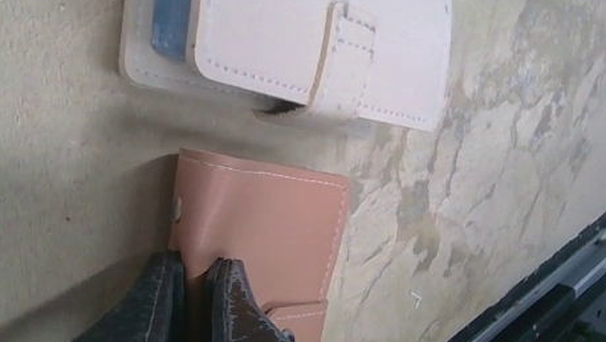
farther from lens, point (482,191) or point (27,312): point (482,191)
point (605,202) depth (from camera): 45 cm
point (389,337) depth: 27 cm
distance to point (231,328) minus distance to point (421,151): -16 cm
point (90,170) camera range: 14 cm
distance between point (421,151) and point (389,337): 9 cm
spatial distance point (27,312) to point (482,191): 23 cm
